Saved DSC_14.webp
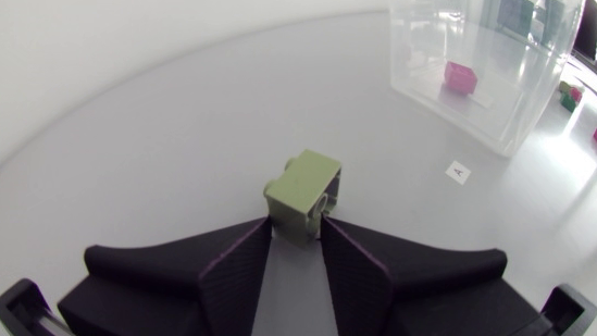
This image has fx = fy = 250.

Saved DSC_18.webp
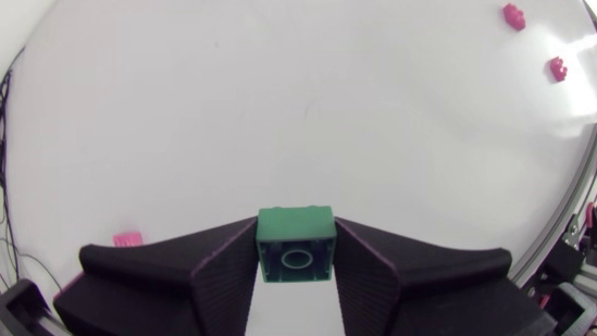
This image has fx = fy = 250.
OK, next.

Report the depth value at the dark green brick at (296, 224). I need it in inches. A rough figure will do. 4
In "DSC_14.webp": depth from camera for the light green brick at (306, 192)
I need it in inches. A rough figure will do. 4
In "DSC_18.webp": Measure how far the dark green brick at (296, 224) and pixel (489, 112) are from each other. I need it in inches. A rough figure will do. 11
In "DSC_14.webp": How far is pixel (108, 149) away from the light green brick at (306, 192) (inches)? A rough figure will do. 7
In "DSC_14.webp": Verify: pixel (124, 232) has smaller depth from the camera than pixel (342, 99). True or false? True
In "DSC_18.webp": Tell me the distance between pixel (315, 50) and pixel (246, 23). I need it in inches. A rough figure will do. 3
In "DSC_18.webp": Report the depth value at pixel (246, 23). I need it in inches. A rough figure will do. 9
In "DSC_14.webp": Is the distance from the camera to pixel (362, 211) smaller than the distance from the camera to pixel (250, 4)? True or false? True
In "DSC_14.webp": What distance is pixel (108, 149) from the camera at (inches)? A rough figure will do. 7
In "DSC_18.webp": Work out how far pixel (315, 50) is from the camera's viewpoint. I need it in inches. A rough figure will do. 9
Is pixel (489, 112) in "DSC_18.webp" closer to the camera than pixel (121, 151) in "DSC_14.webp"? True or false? False
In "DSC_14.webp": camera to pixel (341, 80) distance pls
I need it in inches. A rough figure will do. 9
